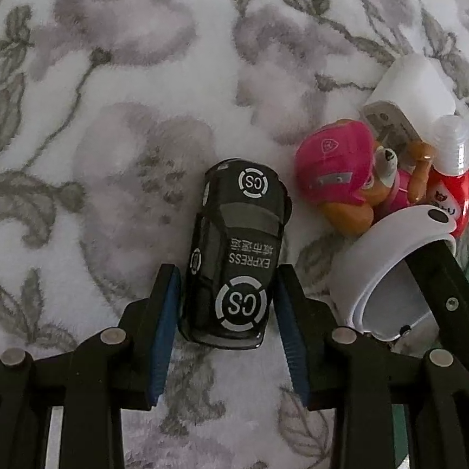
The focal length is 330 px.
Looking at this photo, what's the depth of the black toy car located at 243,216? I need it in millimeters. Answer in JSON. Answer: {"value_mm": 114}
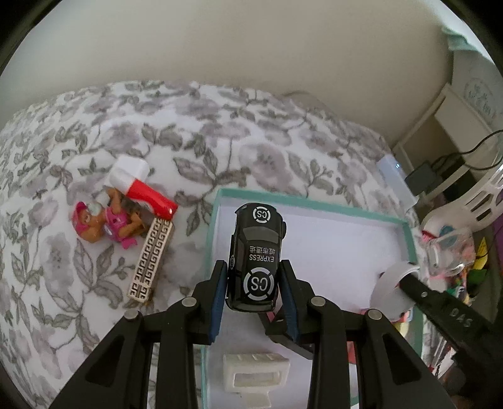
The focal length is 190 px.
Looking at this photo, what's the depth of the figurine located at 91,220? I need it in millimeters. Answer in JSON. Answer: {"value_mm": 135}
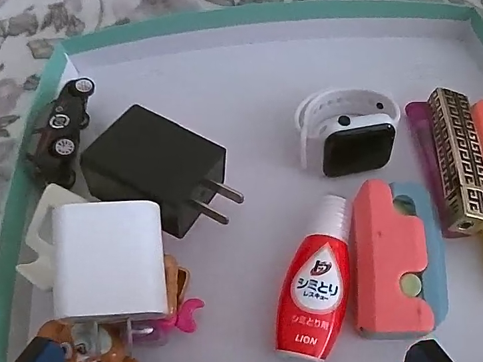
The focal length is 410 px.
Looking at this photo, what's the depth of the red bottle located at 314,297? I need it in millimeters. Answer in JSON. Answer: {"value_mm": 162}
